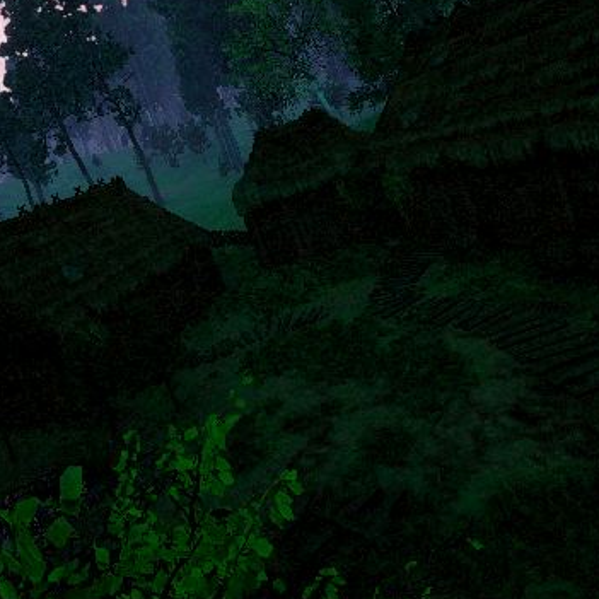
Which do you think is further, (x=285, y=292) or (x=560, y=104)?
(x=285, y=292)

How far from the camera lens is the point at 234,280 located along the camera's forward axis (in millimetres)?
29788

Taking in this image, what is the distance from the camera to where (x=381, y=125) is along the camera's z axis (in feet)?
77.4

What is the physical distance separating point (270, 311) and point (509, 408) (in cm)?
1252

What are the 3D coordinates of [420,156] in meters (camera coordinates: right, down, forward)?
(4.24, -5.21, 19.89)

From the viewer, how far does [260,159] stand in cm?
2635

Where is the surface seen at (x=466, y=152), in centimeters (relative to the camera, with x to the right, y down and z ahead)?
(511, -467, 1755)

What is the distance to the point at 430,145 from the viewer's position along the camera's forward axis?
1951 centimetres

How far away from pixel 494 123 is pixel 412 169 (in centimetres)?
452

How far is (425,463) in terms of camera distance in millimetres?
10300

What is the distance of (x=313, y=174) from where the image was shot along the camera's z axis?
81.8 feet

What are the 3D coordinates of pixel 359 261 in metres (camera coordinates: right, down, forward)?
(2.31, -1.65, 22.78)

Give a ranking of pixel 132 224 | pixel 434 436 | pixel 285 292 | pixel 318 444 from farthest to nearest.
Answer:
pixel 132 224 → pixel 285 292 → pixel 318 444 → pixel 434 436

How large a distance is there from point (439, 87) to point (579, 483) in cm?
1544

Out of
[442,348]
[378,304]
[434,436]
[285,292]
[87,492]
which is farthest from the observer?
[285,292]

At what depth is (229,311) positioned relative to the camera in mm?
24377

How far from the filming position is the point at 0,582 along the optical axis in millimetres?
2076

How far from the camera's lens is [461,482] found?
9536 mm

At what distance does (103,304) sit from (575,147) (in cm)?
1641

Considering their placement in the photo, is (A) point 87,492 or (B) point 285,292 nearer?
(A) point 87,492

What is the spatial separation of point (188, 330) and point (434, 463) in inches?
660

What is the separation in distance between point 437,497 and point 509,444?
1.63 m

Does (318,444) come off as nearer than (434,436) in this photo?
No
